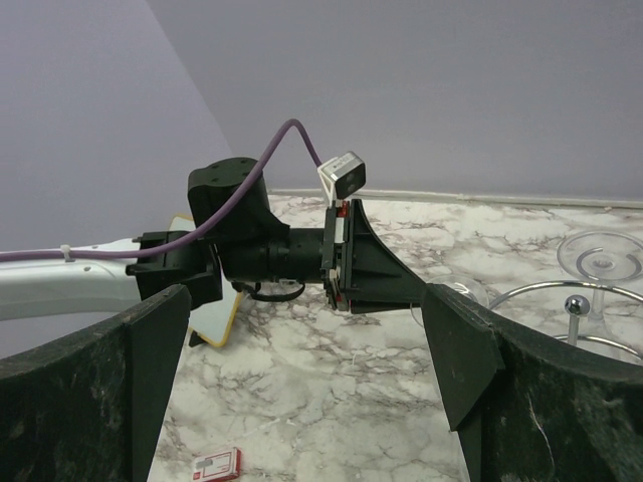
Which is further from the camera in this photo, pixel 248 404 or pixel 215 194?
pixel 248 404

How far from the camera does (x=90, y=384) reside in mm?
84

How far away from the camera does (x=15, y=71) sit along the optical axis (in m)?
0.697

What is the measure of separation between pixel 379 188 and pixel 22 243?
74.7cm

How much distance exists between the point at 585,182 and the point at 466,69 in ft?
0.973

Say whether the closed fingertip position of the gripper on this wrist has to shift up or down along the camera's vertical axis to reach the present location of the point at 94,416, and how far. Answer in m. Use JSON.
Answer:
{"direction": "down", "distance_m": 0.020}

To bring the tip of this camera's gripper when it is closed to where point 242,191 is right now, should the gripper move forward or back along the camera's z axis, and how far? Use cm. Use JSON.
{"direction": "forward", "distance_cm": 17.9}

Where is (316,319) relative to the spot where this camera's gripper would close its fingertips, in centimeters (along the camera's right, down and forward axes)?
(-0.5, 12.1, 56.9)

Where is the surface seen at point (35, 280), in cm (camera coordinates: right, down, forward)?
(-25.6, 3.4, 34.7)

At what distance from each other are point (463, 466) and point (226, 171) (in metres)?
0.303

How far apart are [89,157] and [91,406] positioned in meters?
0.877

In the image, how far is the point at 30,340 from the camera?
2.496ft

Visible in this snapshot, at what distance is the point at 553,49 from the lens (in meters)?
0.587

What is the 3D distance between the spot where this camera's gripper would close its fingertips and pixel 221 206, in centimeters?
21.4

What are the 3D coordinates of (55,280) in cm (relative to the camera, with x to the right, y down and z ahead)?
(-23.9, 3.4, 35.0)

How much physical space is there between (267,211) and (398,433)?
1.172 feet

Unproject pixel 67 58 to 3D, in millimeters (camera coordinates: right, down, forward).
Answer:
(-498, -359, 761)

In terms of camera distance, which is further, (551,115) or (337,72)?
(337,72)

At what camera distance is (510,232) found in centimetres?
71.5

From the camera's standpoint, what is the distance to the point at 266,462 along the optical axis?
21.74 inches

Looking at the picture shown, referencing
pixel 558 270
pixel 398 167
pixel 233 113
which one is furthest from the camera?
pixel 233 113

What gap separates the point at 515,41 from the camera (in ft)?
1.977

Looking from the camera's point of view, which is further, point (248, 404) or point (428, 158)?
point (428, 158)

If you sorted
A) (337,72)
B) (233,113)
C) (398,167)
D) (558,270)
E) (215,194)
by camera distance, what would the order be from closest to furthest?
(215,194)
(558,270)
(337,72)
(398,167)
(233,113)

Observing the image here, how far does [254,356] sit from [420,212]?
0.447m

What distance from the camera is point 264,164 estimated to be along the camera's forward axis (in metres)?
0.351

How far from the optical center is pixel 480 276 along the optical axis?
0.666 meters
